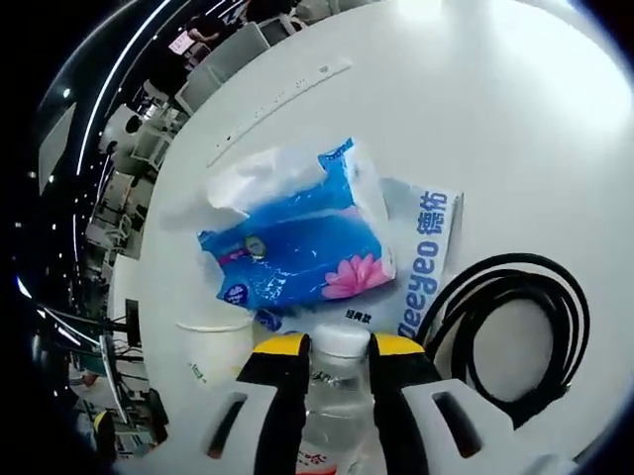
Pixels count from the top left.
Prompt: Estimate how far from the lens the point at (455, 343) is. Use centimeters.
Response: Around 10 cm.

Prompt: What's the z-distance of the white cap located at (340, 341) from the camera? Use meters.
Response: Around 0.10 m.

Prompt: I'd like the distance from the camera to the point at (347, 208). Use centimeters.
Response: Around 10 cm.

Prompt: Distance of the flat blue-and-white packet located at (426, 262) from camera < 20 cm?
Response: Yes.

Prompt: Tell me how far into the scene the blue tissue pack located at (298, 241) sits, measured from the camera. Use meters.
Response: Around 0.12 m.

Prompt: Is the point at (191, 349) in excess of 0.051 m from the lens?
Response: Yes.

